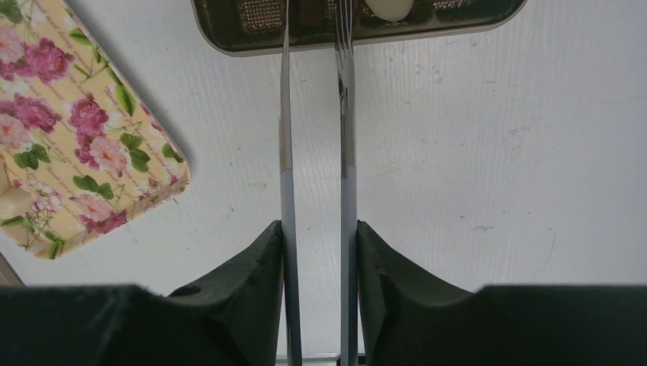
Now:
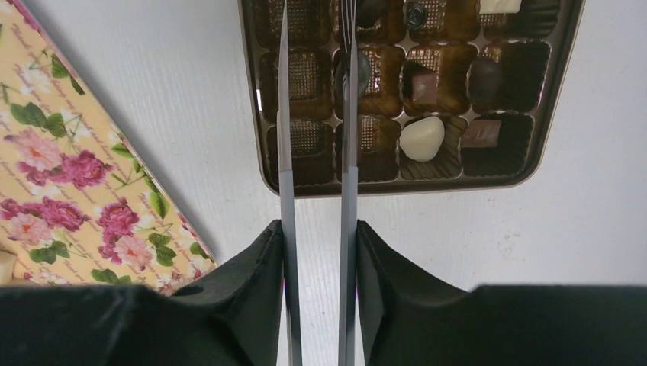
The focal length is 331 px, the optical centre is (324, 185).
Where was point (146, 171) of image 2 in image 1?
[106, 61]
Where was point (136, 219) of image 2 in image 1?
[106, 118]
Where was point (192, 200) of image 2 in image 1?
[158, 95]
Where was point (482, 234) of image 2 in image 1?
[482, 128]
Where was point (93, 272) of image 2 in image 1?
[74, 179]
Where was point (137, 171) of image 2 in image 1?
[98, 61]
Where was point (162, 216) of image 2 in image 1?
[130, 114]
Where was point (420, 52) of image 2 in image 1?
out of view
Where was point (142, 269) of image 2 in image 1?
[119, 175]
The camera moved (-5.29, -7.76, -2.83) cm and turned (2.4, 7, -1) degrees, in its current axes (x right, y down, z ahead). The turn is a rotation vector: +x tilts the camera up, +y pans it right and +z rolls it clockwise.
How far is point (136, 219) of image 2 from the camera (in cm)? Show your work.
In image 1: (106, 118)
Lens distortion: small
Without the rotation = (106, 118) rotated by (-2.4, -7, 1) degrees = (46, 122)
Parallax in y = 122 - 219 = -97 px
Pixels from centre = 122 - 185 = -63 px
Depth = (focal length * move down - pixels from centre * move ahead) / parallax = (331 * (-7.76) - (-63) * (-2.83)) / (-97) = (-2568.56 - 178.29) / (-97) = -2746.85 / (-97) = 28.3 cm
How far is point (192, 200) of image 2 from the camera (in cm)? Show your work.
In image 1: (158, 95)
Lens distortion: small
Without the rotation = (158, 95) rotated by (-2.4, -7, 1) degrees = (108, 100)
Parallax in y = 100 - 200 = -100 px
Pixels from centre = 100 - 185 = -85 px
Depth = (focal length * move down - pixels from centre * move ahead) / parallax = (331 * (-7.76) - (-85) * (-2.83)) / (-100) = (-2568.56 - 240.55) / (-100) = -2809.11 / (-100) = 28.1 cm
